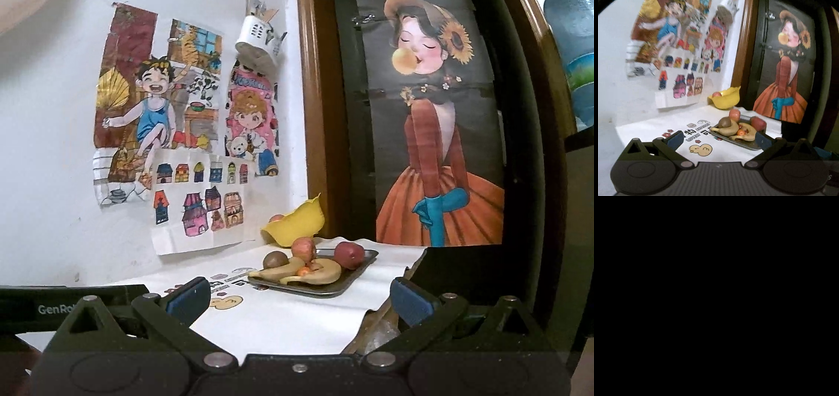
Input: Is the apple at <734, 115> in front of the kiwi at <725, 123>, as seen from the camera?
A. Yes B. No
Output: B
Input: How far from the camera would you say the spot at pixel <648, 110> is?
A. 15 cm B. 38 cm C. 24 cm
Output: B
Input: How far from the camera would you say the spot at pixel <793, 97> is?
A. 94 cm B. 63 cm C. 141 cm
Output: A
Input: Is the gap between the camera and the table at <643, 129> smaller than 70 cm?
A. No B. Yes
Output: B
